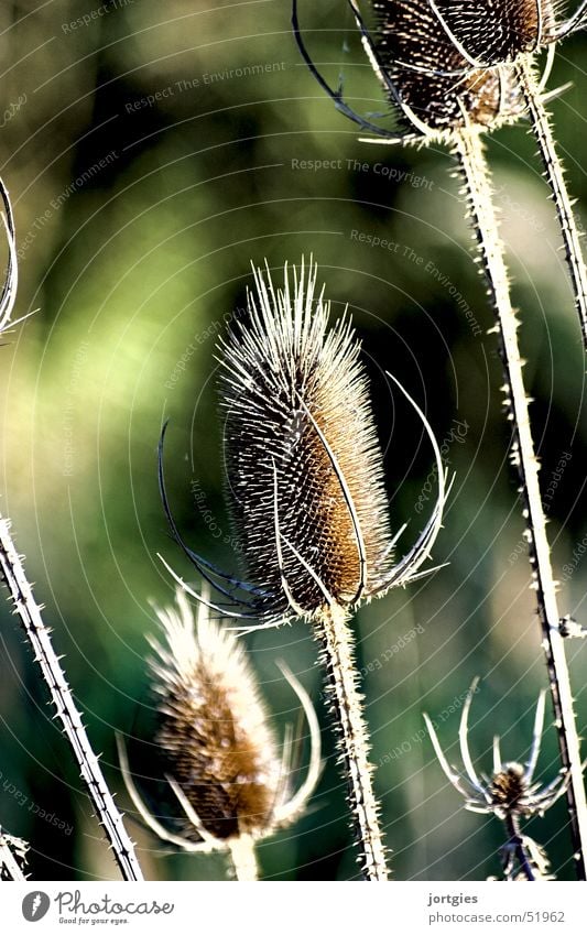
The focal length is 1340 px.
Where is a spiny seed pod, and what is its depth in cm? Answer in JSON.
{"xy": [303, 448], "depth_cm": 29.5}
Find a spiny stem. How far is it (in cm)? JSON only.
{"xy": [351, 736], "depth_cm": 28.2}
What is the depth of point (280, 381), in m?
0.295
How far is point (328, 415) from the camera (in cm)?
29.6
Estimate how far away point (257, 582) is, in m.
0.296
